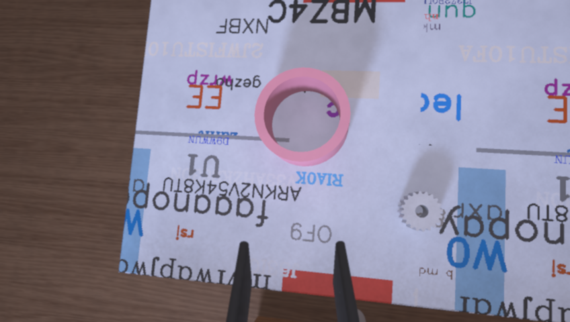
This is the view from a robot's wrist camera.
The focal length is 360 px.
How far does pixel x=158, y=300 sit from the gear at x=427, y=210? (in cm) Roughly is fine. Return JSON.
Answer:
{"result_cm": 126}
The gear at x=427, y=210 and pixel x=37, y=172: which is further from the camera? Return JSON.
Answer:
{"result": "pixel x=37, y=172"}
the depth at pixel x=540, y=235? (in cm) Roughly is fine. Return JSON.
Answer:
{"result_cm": 36}
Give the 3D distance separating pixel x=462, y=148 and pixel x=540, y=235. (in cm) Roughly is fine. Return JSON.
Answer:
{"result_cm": 11}
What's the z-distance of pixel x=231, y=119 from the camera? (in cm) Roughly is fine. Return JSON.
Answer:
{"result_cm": 42}
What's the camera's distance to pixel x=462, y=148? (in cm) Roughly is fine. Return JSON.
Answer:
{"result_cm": 38}
